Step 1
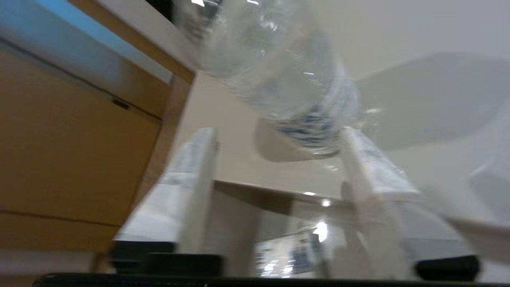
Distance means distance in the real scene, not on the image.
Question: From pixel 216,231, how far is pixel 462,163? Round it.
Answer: around 31 cm

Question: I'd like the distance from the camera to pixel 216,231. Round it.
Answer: around 39 cm

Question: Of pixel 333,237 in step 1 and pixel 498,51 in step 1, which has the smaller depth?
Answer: pixel 498,51 in step 1

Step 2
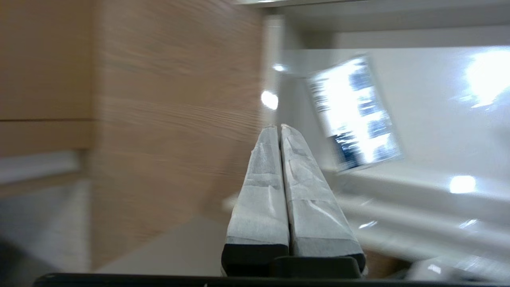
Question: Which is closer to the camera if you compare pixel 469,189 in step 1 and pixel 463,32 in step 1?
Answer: pixel 469,189 in step 1

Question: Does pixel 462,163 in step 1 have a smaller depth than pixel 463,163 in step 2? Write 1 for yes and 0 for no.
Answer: 1

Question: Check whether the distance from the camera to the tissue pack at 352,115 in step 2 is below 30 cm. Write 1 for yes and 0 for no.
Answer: 0

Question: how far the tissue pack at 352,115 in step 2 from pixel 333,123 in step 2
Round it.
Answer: around 3 cm

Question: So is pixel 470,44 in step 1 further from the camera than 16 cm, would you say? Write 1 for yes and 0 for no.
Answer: 1

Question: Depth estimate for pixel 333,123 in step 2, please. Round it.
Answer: around 47 cm

